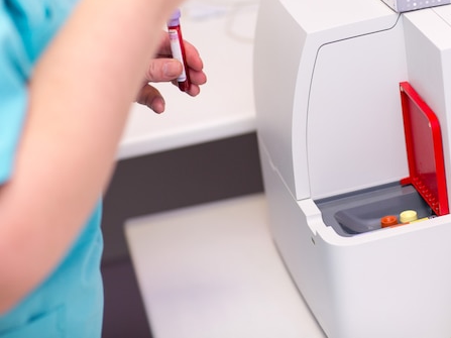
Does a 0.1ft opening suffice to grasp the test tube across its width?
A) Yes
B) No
A
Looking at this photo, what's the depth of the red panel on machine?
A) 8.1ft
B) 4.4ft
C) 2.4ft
B
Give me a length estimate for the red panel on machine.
0.4ft
